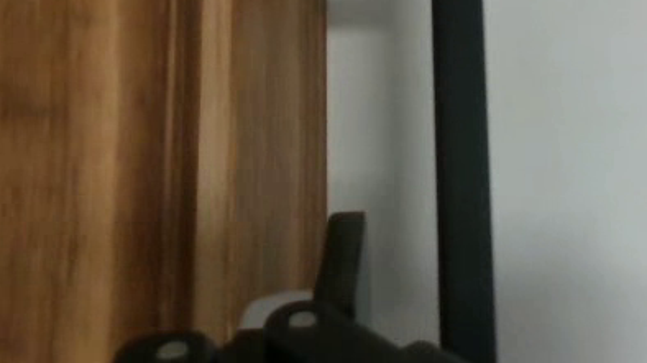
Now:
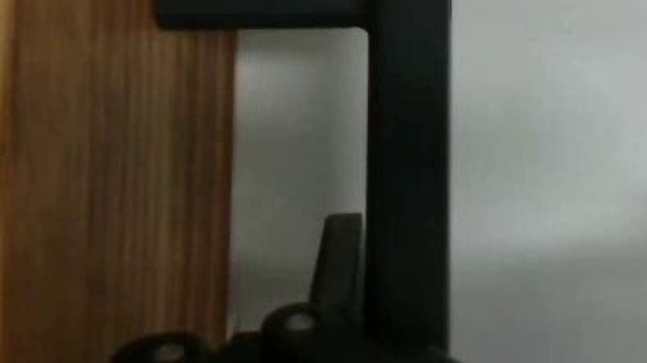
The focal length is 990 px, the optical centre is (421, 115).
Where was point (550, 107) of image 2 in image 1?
[555, 58]
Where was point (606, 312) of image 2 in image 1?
[599, 198]
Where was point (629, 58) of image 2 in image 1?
[609, 23]
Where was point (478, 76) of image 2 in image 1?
[503, 39]
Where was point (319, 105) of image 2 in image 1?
[390, 64]
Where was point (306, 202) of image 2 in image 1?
[383, 131]
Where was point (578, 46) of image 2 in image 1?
[573, 16]
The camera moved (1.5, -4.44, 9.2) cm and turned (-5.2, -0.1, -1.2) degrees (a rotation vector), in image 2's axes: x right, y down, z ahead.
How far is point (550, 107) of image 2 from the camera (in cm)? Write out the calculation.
Same point in image 1: (555, 58)
Lens distortion: small
Corrected for the turn = (555, 58) rotated by (5.2, 0.1, 1.2) degrees = (560, -30)
Disparity in y = -30 − 107 = -137 px
Pixels from centre = -30 − 115 = -145 px
Depth = (focal length × move down − pixels from centre × move ahead) ÷ disparity = (990 × (-4.44) − (-145) × 9.2) ÷ (-137) = (-4395.6 − (-1334)) ÷ (-137) = -3061.6 ÷ (-137) = 22.3 cm
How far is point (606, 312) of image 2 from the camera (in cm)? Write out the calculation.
Same point in image 1: (599, 198)
Lens distortion: small
Corrected for the turn = (599, 198) rotated by (5.2, 0.1, 1.2) degrees = (599, 112)
Disparity in y = 112 − 312 = -200 px
Pixels from centre = 112 − 115 = -3 px
Depth = (focal length × move down − pixels from centre × move ahead) ÷ disparity = (990 × (-4.44) − (-3) × 9.2) ÷ (-200) = (-4395.6 − (-27.6)) ÷ (-200) = -4368 ÷ (-200) = 21.8 cm
